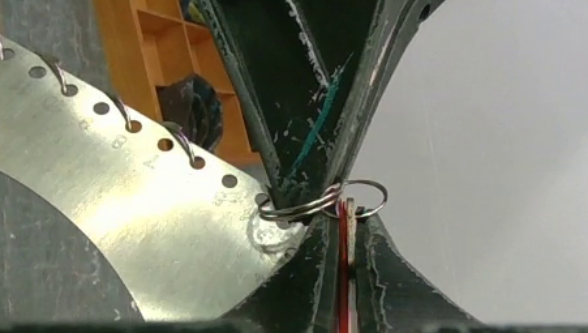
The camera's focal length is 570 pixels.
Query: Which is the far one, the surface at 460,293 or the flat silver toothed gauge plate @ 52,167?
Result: The surface at 460,293 is farther.
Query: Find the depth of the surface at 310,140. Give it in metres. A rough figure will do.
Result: That's 0.15 metres.
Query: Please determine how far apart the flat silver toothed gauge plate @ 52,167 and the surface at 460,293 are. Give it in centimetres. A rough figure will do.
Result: Approximately 72 centimetres.
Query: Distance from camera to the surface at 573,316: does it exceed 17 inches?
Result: yep
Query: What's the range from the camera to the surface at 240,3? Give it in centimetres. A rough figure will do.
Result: About 17 centimetres.
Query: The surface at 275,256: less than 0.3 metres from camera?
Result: yep
